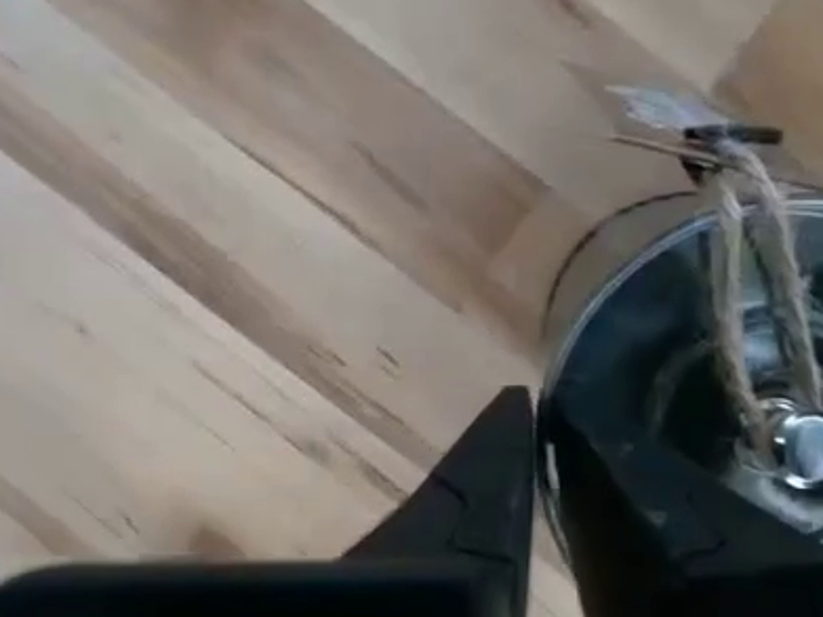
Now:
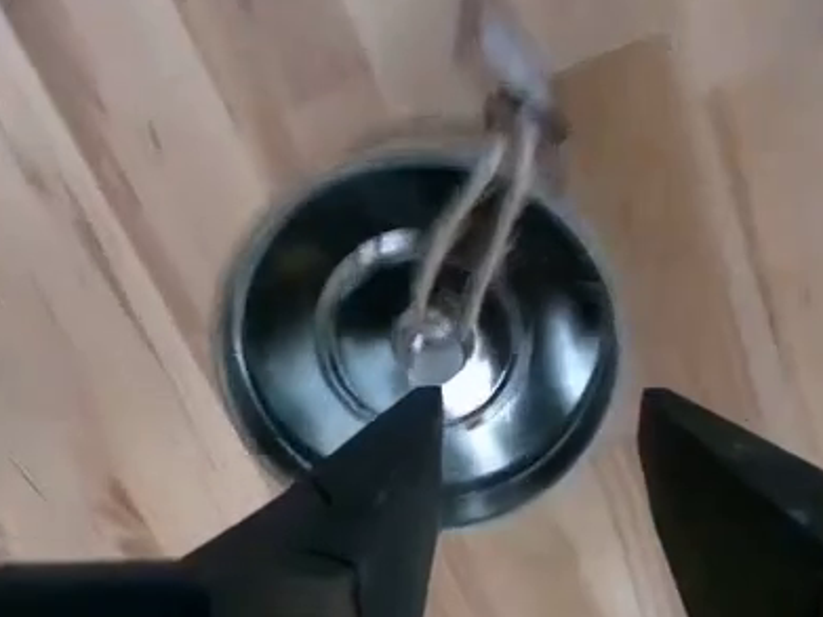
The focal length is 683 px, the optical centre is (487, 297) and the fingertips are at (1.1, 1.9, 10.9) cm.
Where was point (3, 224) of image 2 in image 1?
[312, 511]
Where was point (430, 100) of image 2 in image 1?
[620, 182]
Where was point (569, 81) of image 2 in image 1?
[737, 79]
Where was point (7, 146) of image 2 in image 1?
[280, 435]
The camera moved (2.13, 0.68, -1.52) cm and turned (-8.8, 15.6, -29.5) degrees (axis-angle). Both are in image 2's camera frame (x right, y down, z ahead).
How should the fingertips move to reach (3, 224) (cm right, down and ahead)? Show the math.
Match in image 1: (312, 511)
Lens distortion: small, but there's too little parallax to triangulate reliably
Depth by eye ≈ 20.3 cm
Right of the camera ≈ -14.6 cm
Down from the camera ≈ -2.2 cm
From the fingertips = (right, down, depth) − fingertips = (-14.6, -2.2, 20.3) − (1.1, 1.9, 10.9) = (-15.7, -4.1, 9.4) cm
Between the fingers? no
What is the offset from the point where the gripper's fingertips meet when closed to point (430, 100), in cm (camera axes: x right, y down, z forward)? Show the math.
Match in image 1: (620, 182)
Lens distortion: small
With the camera's turn undone = (620, 182) rotated by (8.8, -15.6, 29.5) degrees = (507, 114)
Parallax in x = 507 − 430 = 77 px
Pixels from centre = 507 − 487 = 20 px
Depth = (focal length × move right − pixels from centre × move ahead) / parallax = (683 × 2.13 − 20 × (-1.52)) / 77 = (1454.79 − (-30.4)) / 77 = 1485.19 / 77 = 19.3 cm
Right of the camera = (x − centre x) × depth / focal length = (430 − 487) × 19.3 / 683 = -1.6 cm
Down from the camera = (y − centre y) × depth / focal length = (100 − 297) × 19.3 / 683 = -5.6 cm
From the fingertips = (right, down, depth) − fingertips = (-1.6, -5.6, 19.3) − (1.1, 1.9, 10.9) = (-2.7, -7.5, 8.4) cm
Between the fingers? no
